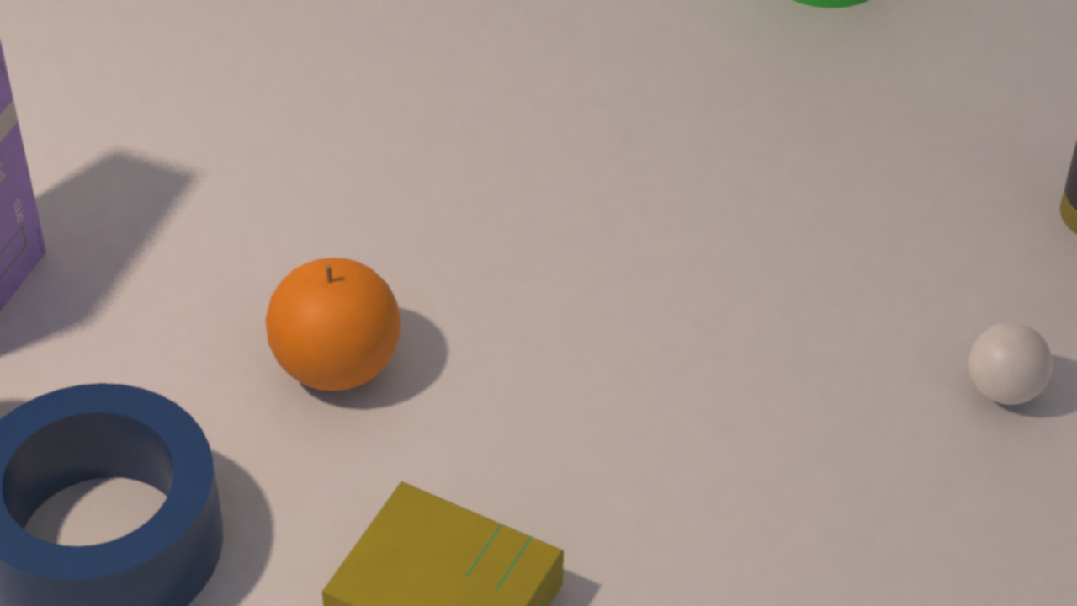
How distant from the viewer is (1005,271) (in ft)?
3.809

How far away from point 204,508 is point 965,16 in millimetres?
563

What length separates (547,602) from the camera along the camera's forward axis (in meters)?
1.009

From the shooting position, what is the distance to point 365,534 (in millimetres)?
1008

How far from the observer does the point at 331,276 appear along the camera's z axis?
1.065m

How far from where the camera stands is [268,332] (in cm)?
107.8

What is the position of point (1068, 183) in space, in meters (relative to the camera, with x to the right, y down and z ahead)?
(0.277, -0.062, 1.174)

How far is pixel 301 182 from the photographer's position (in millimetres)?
1201

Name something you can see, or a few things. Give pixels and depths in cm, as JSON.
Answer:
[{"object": "ball", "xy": [1010, 363], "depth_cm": 107.2}]

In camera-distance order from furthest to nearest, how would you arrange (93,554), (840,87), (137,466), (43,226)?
(840,87) → (43,226) → (137,466) → (93,554)

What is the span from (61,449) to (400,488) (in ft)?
0.522

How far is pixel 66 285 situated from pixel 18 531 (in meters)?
0.199

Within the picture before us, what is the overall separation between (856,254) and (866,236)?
0.015m

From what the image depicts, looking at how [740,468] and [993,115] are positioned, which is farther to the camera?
[993,115]

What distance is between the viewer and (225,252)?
1.165m

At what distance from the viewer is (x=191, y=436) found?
1.019 metres

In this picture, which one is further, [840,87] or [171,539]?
[840,87]

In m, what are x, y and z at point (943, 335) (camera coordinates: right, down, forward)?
(0.204, 0.016, 1.130)
